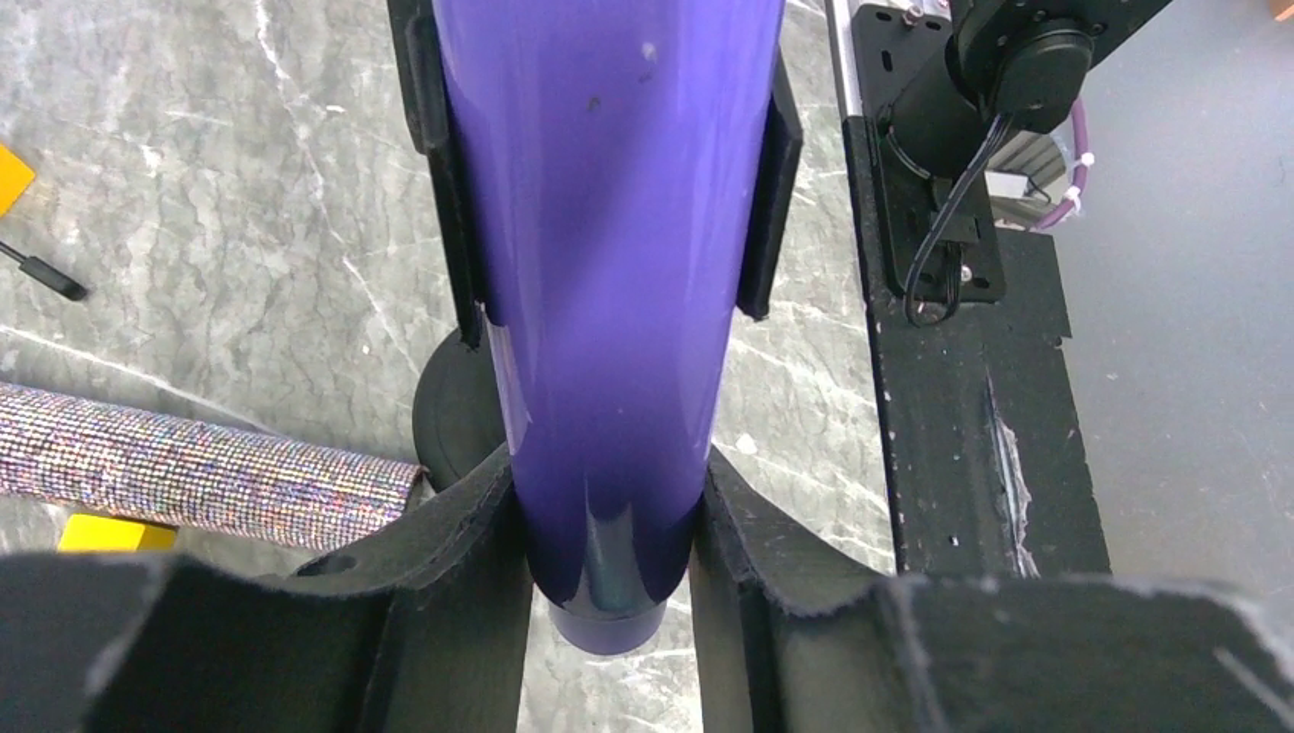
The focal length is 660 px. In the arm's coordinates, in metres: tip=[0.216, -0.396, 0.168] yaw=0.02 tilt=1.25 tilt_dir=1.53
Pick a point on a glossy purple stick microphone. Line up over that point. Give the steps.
Glossy purple stick microphone: at (608, 90)
Going straight down, the gripper lands at: (618, 448)
Offset right in the image ≈ -0.015 m
Offset up in the image ≈ 0.011 m
Image right, in the arm's axes = (cos(yaw), sin(yaw)) = (cos(0.02), sin(0.02)) = (1.000, 0.020)
Image up, in the arm's axes = (-sin(yaw), cos(yaw)) = (-0.020, 1.000)
Move = offset right · image right + offset up · image up = -0.015 · (1.000, 0.020) + 0.011 · (-0.020, 1.000) = (-0.015, 0.011) m
Goal = tip + move = (0.216, -0.396) + (-0.015, 0.011) = (0.201, -0.385) m
Length of the move = √((-0.015)² + 0.011²) = 0.019 m
Lined up before the move (within 0.02 m)? 0.019 < 0.02, so yes
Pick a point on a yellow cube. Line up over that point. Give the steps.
Yellow cube: at (96, 533)
Going straight down, the gripper lands at: (618, 448)
Offset right in the image ≈ -0.170 m
Offset up in the image ≈ -0.011 m
Image right, in the arm's axes = (cos(yaw), sin(yaw)) = (cos(0.02), sin(0.02)) = (1.000, 0.020)
Image up, in the arm's axes = (-sin(yaw), cos(yaw)) = (-0.020, 1.000)
Move = offset right · image right + offset up · image up = -0.170 · (1.000, 0.020) + (-0.011) · (-0.020, 1.000) = (-0.170, -0.014) m
Goal = tip + move = (0.216, -0.396) + (-0.170, -0.014) = (0.046, -0.410) m
Length of the move = √((-0.170)² + (-0.014)²) = 0.171 m
Lined up before the move (within 0.02 m)? 0.171 ≥ 0.02, so no
